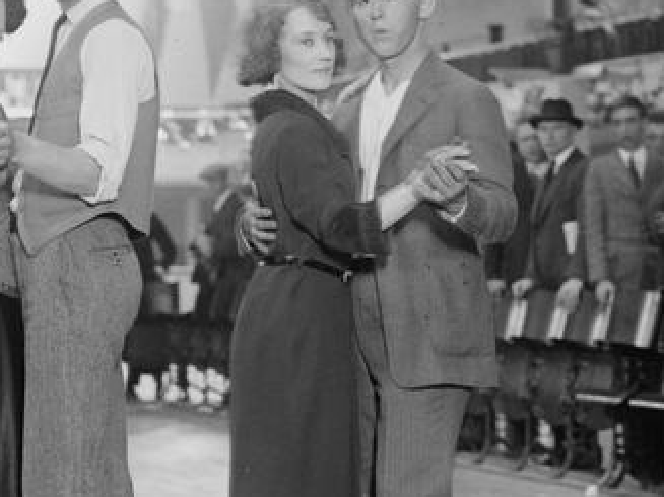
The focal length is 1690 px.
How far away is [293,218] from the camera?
10.3 ft

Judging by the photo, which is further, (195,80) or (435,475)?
(195,80)

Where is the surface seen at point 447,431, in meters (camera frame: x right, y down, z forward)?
(0.21, 0.34, 3.10)

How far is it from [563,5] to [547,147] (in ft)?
29.5

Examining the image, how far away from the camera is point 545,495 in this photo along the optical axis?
7.03 metres

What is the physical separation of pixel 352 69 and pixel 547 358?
9466 millimetres

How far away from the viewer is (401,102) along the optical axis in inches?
125

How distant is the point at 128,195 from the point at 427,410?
0.68 m

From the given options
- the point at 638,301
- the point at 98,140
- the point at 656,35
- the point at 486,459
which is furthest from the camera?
the point at 656,35

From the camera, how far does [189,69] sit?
20068 millimetres

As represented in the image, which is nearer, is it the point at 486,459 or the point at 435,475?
the point at 435,475

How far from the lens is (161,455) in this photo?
8761 mm

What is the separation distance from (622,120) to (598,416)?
5.76 ft

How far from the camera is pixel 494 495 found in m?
7.04

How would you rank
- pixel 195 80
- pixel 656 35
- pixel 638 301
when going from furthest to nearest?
pixel 195 80, pixel 656 35, pixel 638 301

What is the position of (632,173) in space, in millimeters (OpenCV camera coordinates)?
(1464, -367, 8148)

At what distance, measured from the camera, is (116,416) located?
10.5 feet

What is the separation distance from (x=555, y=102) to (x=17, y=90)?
1104cm

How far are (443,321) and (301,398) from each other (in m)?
0.31

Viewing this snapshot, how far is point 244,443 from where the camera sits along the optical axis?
3.23 m

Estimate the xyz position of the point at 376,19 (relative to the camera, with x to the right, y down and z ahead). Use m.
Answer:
(0.08, -0.42, 3.12)

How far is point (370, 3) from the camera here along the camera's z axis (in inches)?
122
